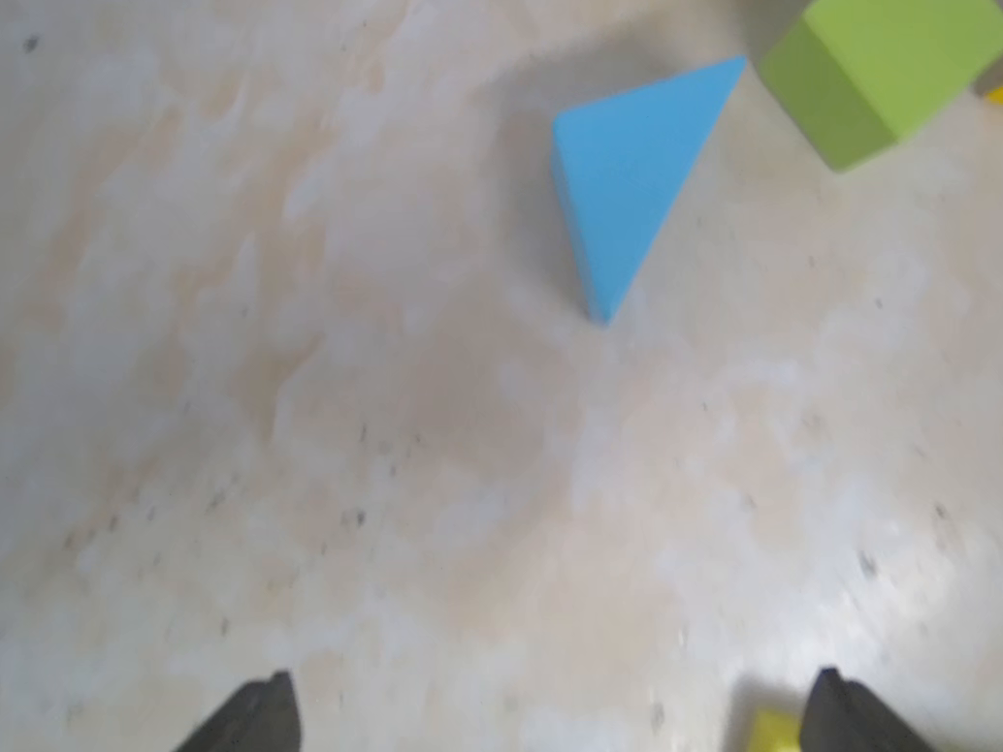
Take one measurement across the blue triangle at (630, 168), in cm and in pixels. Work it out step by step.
Actual size ≈ 2.6 cm
Edge pixels: (553, 128), (677, 193)
Size in pixels = √((677 - 553)² + (193 - 128)²) = 140 px
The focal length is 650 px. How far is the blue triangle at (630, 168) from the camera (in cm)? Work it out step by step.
Depth = focal length · actual size / size in pixels = 650 · 2.6 / 140 = 12.1 cm
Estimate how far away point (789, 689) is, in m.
0.15
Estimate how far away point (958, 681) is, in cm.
15.1
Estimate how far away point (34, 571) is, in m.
0.15
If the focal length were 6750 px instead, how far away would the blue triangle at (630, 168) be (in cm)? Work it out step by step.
Depth = focal length · actual size / size in pixels = 6750 · 2.6 / 140 = 125.4 cm
